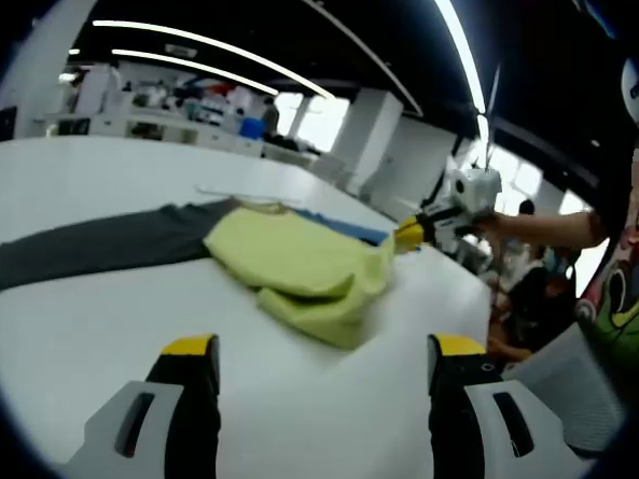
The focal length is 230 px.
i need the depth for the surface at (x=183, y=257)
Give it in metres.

0.228 m

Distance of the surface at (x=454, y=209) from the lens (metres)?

0.325 m

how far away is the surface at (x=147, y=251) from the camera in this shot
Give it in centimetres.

20.4 cm

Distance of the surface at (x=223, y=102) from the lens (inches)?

193.9 in

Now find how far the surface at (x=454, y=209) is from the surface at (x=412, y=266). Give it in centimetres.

21.7 cm

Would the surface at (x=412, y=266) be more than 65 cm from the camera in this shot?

no

